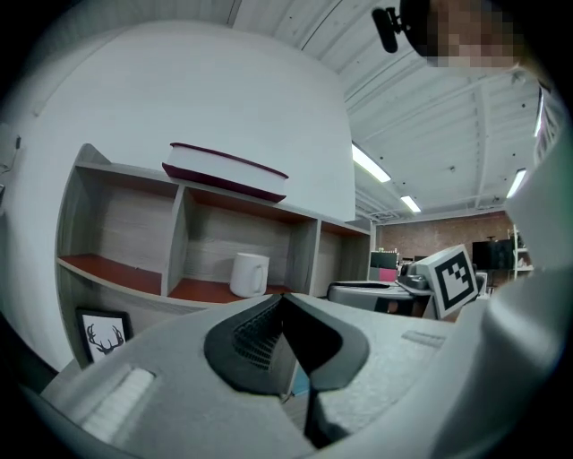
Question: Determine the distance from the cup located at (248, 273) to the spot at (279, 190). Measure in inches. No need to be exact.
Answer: Close to 7 in.

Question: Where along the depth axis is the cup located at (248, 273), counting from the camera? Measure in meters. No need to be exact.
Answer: About 0.27 m.

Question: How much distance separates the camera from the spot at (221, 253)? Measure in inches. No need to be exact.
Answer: Its depth is about 14 in.

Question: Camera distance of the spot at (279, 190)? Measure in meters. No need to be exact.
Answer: 0.25 m, roughly.

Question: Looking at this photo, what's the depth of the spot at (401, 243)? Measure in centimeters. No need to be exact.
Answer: Depth: 396 cm.

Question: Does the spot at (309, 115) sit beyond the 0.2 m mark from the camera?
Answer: yes

